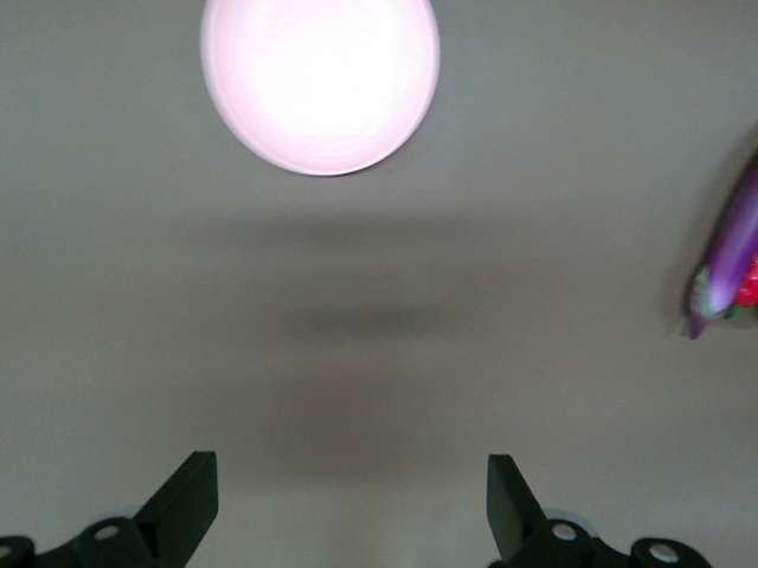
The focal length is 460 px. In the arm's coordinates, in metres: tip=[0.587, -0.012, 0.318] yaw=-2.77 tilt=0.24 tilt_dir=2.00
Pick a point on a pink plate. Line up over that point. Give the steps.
Pink plate: pixel (322, 85)
Going straight down, the gripper lands at: (367, 249)
Error right in the picture ≈ -0.035 m
Error up in the picture ≈ 0.153 m
Picture right, in the arm's axes = (cos(yaw), sin(yaw)) = (cos(-2.77), sin(-2.77)) = (-0.932, -0.363)
Picture up, in the arm's axes = (-sin(yaw), cos(yaw)) = (0.363, -0.932)
Move = error right · picture right + error up · picture up = -0.035 · (-0.932, -0.363) + 0.153 · (0.363, -0.932) = (0.088, -0.130) m
New position = tip + move = (0.587, -0.012) + (0.088, -0.130) = (0.675, -0.142) m
Distance to move = √(0.088² + (-0.130)²) = 0.157 m
Lined up before moving (within 0.02 m)? 0.157 ≥ 0.02, so no
